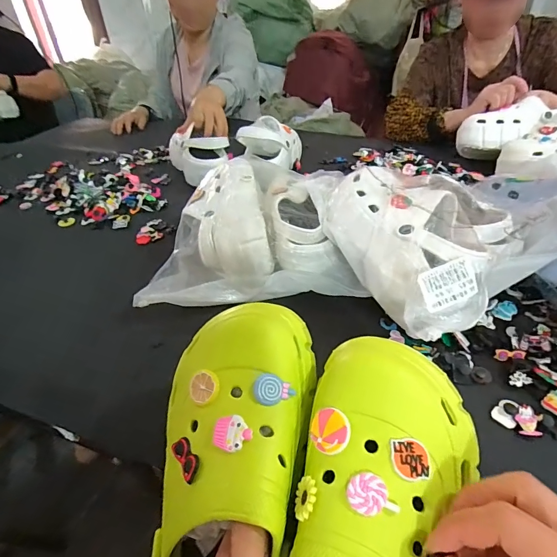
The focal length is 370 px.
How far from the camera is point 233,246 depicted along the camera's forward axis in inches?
18.95

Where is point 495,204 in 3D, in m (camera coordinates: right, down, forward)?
(0.287, -0.098, 0.482)

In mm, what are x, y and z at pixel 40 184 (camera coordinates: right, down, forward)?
(-535, -212, 820)

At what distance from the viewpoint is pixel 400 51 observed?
2340 millimetres

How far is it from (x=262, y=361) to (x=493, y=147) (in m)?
0.757

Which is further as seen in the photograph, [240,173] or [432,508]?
[240,173]

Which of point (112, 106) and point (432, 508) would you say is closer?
point (432, 508)

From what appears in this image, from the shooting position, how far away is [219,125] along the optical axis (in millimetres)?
823

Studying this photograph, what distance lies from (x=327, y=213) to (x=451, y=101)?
31.27 inches

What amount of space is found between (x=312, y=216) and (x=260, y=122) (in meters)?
0.393

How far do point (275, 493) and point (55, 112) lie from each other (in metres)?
1.755

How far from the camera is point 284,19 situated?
2.404 m

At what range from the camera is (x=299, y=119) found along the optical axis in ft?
6.112

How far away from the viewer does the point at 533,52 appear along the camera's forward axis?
0.923 meters

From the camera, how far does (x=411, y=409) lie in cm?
23.4

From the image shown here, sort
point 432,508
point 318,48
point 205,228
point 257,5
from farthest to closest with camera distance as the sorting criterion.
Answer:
point 257,5 > point 318,48 > point 205,228 > point 432,508

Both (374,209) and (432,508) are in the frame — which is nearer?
(432,508)

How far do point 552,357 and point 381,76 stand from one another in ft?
8.177

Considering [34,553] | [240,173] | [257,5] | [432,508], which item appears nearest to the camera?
[432,508]

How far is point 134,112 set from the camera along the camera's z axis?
3.928 feet

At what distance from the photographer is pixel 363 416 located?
23.6 cm

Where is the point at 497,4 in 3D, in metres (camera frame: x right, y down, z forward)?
(0.517, -0.646, 0.860)

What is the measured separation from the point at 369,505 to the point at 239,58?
120.1cm
